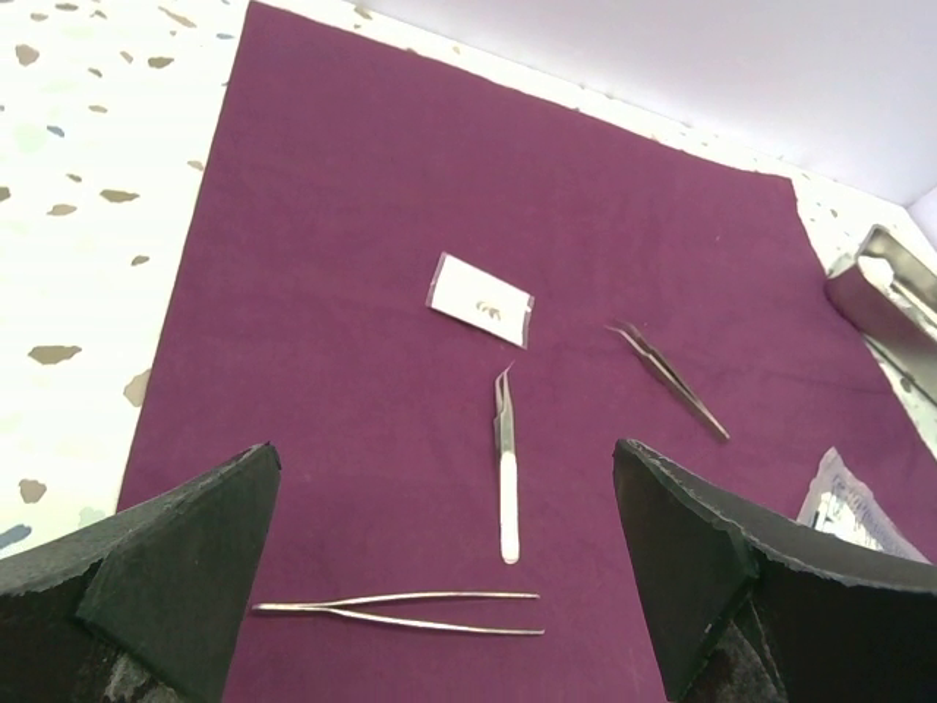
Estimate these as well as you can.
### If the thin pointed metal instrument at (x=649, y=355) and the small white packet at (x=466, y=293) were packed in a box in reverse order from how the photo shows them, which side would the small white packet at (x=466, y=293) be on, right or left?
Right

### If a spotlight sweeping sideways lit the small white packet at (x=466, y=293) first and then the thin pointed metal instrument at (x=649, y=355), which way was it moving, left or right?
Right

